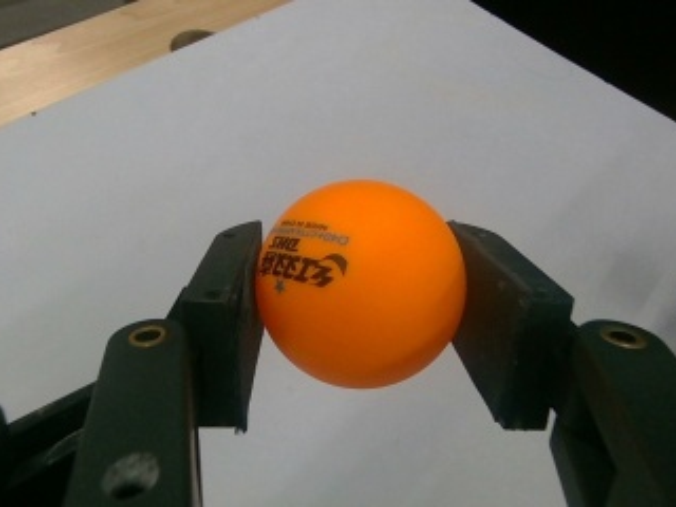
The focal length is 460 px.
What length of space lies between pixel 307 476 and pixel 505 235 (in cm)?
19.7

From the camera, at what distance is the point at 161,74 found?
33.0 cm

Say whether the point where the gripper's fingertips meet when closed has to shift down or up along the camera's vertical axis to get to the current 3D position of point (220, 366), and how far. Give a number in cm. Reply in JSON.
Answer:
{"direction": "down", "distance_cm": 1.7}

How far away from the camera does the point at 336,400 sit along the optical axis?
0.764 ft

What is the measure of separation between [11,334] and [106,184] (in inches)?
4.02

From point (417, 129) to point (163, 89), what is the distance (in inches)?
7.44

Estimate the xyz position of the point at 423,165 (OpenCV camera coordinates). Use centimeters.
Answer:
(6.0, -6.2, 33.1)

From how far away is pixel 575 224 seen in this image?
0.328 m

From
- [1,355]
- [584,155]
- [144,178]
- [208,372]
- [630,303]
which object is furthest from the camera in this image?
[584,155]

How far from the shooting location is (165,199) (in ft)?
0.903

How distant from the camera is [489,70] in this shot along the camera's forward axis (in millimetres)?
406

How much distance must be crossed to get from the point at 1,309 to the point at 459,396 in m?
0.243

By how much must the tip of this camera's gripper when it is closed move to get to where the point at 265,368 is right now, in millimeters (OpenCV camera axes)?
(-40, 57, 122)

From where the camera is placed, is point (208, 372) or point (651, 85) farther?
point (651, 85)

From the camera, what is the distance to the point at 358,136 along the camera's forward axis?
1.100 ft

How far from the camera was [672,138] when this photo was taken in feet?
1.307

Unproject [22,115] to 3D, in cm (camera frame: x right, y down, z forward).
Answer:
(-23.0, -10.1, 31.6)

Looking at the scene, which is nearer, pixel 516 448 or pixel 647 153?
pixel 516 448

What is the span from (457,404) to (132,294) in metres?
0.183

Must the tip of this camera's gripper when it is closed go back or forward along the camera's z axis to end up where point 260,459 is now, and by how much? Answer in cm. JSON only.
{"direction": "forward", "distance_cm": 10.0}

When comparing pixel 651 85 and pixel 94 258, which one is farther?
pixel 651 85

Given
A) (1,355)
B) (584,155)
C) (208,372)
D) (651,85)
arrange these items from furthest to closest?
(651,85)
(584,155)
(1,355)
(208,372)

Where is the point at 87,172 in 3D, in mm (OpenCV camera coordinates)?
(-156, -51, 275)

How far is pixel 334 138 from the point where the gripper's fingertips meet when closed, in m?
0.233

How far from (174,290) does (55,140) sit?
13.6cm

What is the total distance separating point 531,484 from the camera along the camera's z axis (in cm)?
23.1

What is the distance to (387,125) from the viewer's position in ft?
1.136
